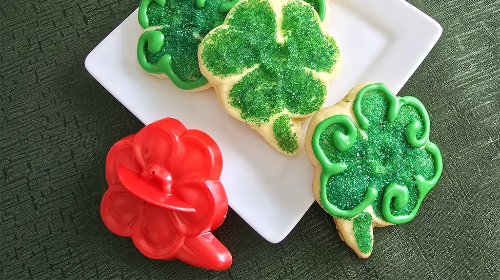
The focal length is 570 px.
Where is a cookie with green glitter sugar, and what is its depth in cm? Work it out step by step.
Pixel: (371, 162)
Edges: (361, 256), (382, 84)
Apparent span = sqrt((382 - 361)^2 + (256 - 84)^2) = 173 px
Actual span ≈ 9.0 cm
Distance = focal length * actual span / apparent span = 570 * 9.0 / 173 = 29.7 cm
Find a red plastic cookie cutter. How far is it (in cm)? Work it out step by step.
Pixel: (168, 195)
Edges: (141, 130), (199, 266)
Apparent span = sqrt((199 - 141)^2 + (266 - 130)^2) = 148 px
Actual span ≈ 7.8 cm
Distance = focal length * actual span / apparent span = 570 * 7.8 / 148 = 30.0 cm
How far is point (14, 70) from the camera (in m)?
0.354
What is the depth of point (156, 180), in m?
0.294
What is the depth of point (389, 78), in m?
0.321
